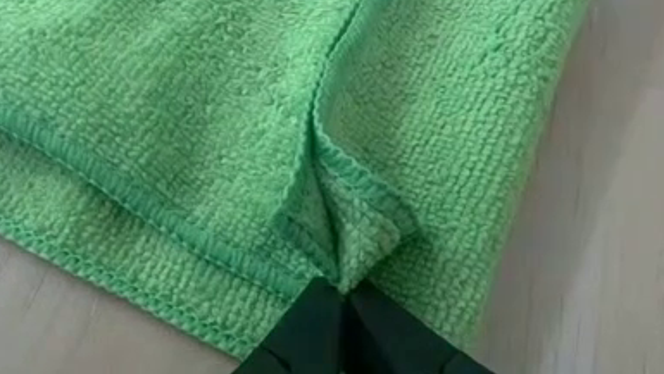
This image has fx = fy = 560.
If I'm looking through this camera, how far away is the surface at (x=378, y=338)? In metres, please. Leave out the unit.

0.079

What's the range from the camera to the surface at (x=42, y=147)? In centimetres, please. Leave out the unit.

11.4

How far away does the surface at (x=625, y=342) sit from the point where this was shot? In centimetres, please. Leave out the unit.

11.0

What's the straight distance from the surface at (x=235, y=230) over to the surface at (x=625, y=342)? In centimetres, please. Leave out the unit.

8.0

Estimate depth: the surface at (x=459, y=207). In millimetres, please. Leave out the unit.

116

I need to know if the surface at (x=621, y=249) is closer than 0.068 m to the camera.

No

